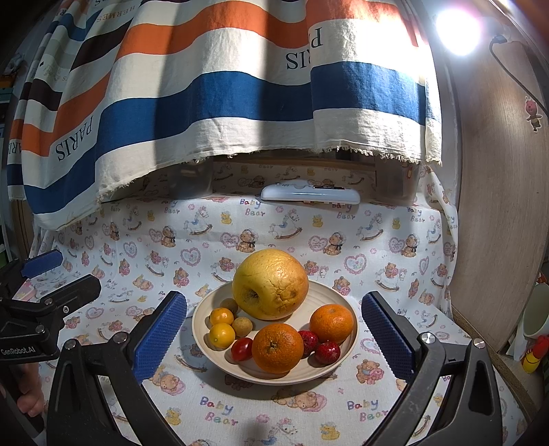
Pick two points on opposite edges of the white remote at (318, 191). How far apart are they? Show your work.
Actual size ≈ 13.8 cm
Endpoints: (261, 189), (359, 193)
Apparent size = √((359 − 261)² + (193 − 189)²) = 98 px
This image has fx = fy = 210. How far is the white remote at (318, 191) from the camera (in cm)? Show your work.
Depth = focal length × actual size ÷ apparent size = 210 × 13.8 ÷ 98 = 29.6 cm
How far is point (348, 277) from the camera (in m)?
0.316
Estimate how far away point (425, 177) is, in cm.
32.0
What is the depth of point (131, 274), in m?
0.325
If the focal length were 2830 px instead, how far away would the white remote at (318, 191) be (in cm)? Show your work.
Depth = focal length × actual size ÷ apparent size = 2830 × 13.8 ÷ 98 = 398.5 cm
